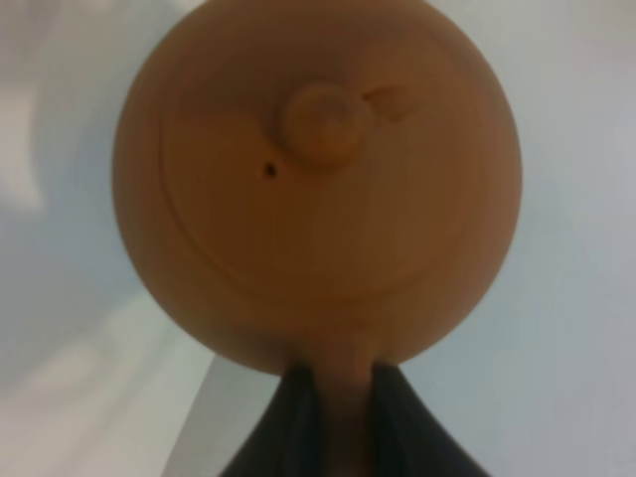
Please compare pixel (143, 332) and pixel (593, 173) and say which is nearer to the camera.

pixel (143, 332)

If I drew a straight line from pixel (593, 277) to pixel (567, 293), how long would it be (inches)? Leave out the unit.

0.7

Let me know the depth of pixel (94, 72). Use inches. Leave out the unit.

8.2

